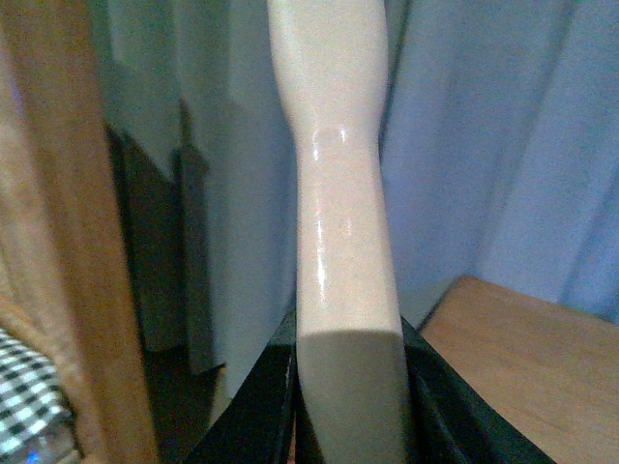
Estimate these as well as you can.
| blue curtain pixel | column 504, row 127 |
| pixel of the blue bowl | not in this picture |
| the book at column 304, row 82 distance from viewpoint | book not visible |
